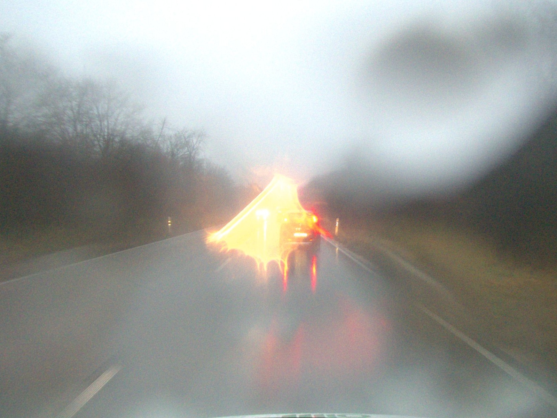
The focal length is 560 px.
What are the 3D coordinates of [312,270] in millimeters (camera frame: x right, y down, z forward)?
(1313, 2291, 21937)

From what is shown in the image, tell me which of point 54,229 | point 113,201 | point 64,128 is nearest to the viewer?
point 54,229

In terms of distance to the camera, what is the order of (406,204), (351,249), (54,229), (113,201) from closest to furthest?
(351,249), (54,229), (406,204), (113,201)

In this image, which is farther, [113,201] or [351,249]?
[113,201]

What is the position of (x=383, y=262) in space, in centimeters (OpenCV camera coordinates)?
(297, 144, 1576)

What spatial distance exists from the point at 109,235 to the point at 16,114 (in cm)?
679

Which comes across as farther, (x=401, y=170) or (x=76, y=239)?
(x=401, y=170)

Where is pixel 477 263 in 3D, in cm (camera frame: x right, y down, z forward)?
(655, 172, 1834)

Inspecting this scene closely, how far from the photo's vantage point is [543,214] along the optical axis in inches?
640

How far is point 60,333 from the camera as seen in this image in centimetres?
680

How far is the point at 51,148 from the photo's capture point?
84.5ft

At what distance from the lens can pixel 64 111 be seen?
26.2 m

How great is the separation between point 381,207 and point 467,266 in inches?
908

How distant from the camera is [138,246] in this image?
22.1m

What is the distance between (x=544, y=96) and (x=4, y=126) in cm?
1894

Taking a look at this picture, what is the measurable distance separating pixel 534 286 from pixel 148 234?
27345 mm

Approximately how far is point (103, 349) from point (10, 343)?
3.04 ft

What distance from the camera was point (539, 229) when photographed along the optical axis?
637 inches

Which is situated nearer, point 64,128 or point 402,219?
point 64,128

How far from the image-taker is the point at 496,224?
18.8 meters

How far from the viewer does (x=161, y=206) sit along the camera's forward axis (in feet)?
147

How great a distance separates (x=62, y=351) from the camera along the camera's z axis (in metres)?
5.90

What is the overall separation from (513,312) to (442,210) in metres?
19.6
